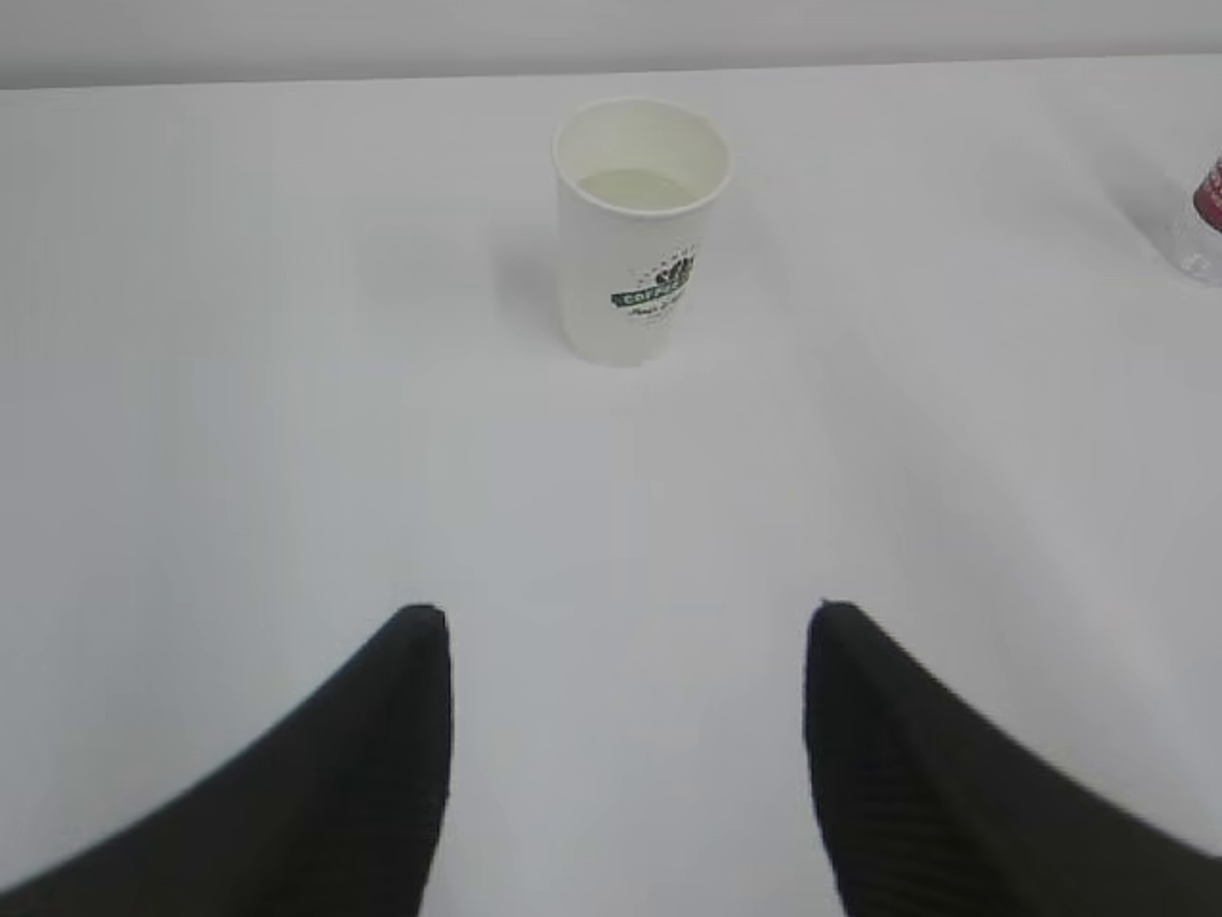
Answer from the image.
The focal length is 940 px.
Can you estimate how wide the paper cup actually is?
[a] 7 cm
[b] 3 cm
a
Looking at this photo, what's the depth of the paper cup?
[a] 42 cm
[b] 21 cm
[c] 10 cm
a
Give me the longest visible dimension of the paper cup.
[a] 19 cm
[b] 37 cm
[c] 26 cm
[d] 13 cm
d
